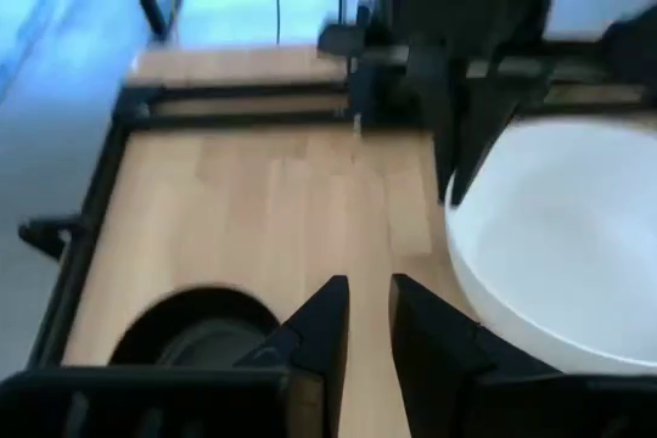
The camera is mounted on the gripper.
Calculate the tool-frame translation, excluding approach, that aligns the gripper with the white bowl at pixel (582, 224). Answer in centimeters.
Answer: Right by 19.3 centimeters, down by 5.5 centimeters
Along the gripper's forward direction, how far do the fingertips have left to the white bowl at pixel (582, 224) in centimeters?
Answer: 20.5 centimeters
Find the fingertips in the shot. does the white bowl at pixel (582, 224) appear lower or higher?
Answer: Higher
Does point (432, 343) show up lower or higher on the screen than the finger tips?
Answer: Lower
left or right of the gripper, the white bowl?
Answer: Right
